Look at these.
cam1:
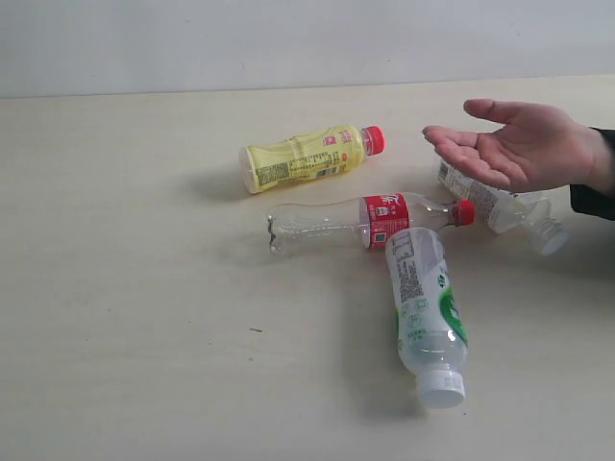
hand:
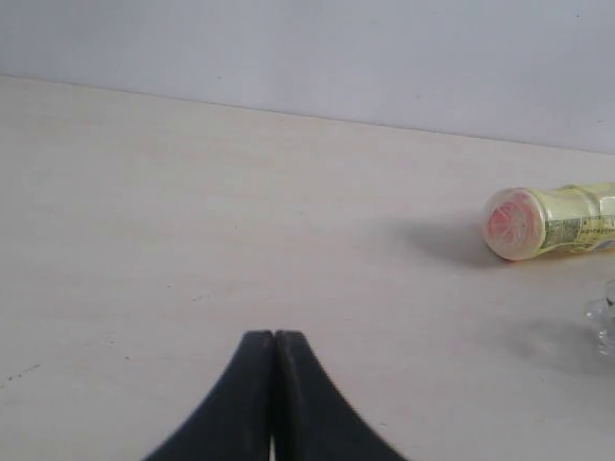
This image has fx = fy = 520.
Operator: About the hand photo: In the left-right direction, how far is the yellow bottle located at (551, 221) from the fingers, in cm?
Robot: right by 22.7cm
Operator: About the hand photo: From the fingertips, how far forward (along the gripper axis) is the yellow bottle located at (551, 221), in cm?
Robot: 30.8cm
